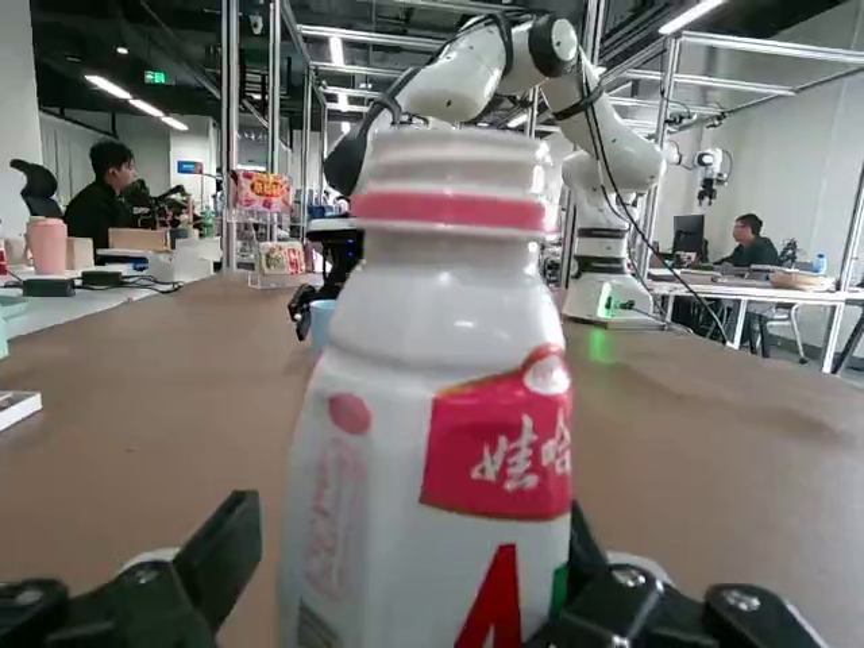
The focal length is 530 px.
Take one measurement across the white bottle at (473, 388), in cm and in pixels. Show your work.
Actual size ≈ 4.7 cm
Edges: (308, 388), (569, 388)
Size in pixels = 569 - 308 = 261 px
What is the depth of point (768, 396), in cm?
66.3
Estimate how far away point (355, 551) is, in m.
0.089
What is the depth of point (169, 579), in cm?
9.7
